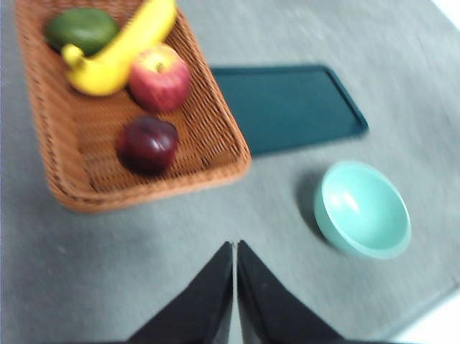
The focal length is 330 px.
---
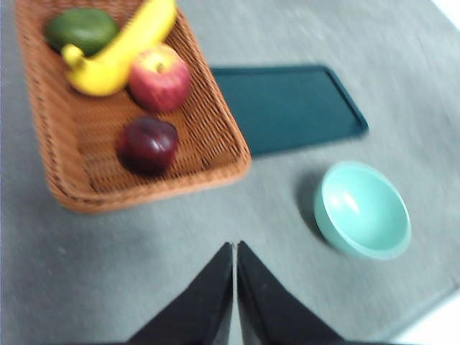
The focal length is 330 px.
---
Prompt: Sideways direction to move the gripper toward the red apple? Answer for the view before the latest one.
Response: left

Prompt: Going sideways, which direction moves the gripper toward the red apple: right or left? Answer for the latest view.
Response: left

